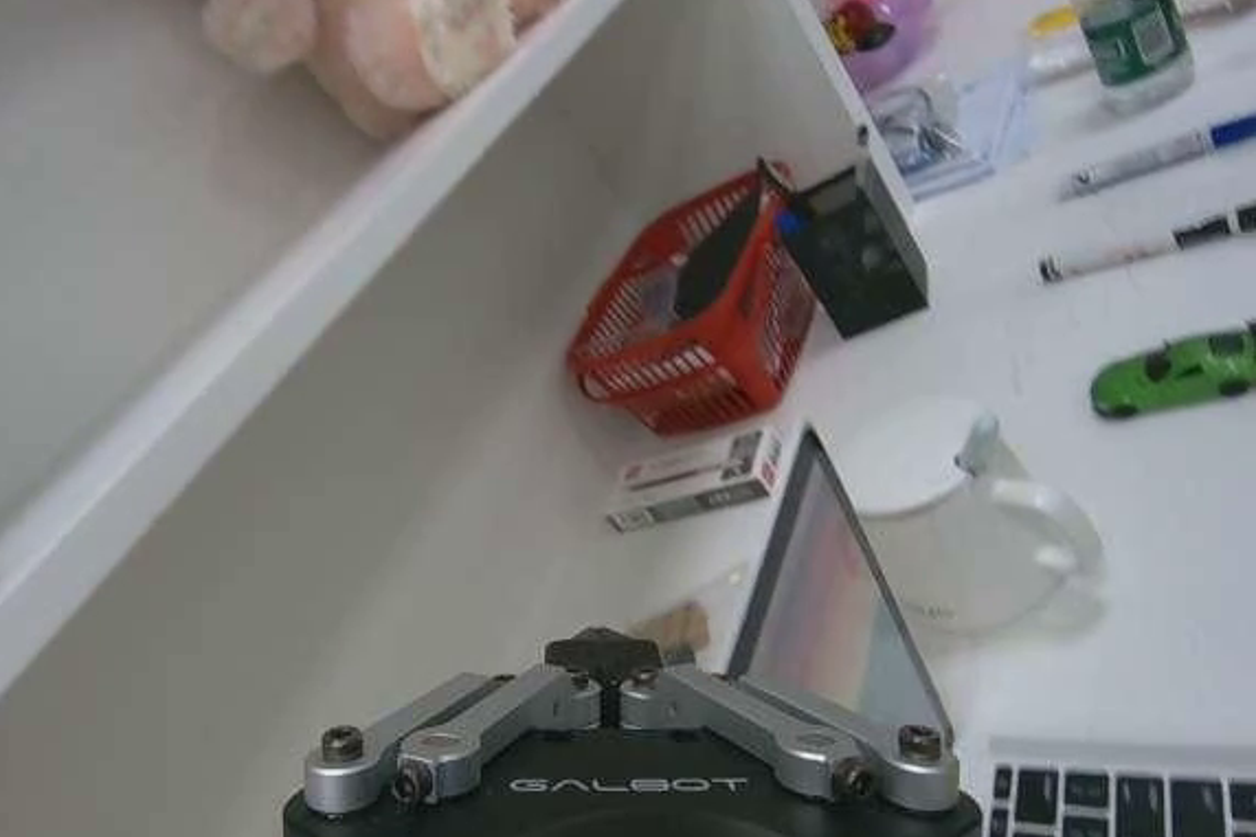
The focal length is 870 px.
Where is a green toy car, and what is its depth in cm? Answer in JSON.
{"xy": [1200, 367], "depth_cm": 44.3}
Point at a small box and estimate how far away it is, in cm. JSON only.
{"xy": [732, 471], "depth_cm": 63.9}
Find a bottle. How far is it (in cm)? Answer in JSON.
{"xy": [1136, 38], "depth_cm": 63.9}
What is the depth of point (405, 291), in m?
0.666
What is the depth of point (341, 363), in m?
0.613
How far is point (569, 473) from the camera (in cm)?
75.7
